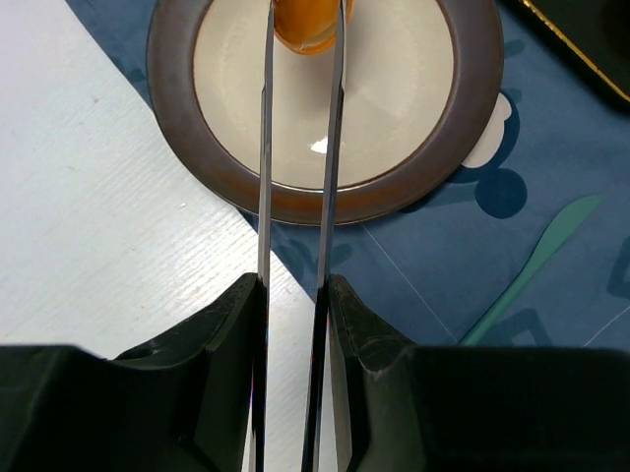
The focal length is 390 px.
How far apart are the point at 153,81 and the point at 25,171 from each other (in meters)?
0.121

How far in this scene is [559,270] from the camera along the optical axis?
0.815 ft

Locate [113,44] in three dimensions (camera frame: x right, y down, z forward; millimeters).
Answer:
(-142, -143, 280)

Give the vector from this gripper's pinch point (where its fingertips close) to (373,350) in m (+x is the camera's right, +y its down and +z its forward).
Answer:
(0.018, 0.005, -0.073)

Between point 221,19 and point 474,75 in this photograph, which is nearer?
point 474,75

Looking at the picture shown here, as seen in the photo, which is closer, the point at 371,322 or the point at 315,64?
the point at 371,322

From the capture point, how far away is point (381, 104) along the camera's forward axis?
25.5 centimetres

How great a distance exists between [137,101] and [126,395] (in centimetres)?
28.0

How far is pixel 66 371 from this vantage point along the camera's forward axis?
0.112 feet

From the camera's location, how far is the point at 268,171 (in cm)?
24.9

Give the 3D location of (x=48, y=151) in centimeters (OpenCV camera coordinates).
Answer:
(-18.8, -6.4, 27.7)

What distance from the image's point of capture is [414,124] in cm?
25.1

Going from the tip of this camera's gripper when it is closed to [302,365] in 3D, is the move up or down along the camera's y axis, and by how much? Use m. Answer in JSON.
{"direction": "down", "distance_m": 0.066}

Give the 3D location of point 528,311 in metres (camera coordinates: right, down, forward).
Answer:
(0.143, 0.046, 0.248)

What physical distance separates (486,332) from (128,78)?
30.5 centimetres

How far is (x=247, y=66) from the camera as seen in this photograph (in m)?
0.261

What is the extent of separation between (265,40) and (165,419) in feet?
0.864

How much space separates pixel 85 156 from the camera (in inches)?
10.85

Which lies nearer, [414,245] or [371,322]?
[371,322]

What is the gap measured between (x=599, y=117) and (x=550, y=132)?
0.033 meters

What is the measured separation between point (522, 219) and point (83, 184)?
303 mm

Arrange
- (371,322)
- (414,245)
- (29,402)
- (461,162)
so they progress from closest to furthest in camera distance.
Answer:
(29,402) < (371,322) < (461,162) < (414,245)

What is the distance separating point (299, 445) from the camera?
0.823 ft

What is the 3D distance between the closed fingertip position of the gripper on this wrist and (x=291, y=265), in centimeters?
11.0

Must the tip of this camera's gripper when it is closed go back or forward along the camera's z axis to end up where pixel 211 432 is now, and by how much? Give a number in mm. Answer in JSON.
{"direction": "back", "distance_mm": 79}

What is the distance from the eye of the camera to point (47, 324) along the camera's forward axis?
26.7cm

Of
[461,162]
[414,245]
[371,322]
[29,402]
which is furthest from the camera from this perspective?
[414,245]
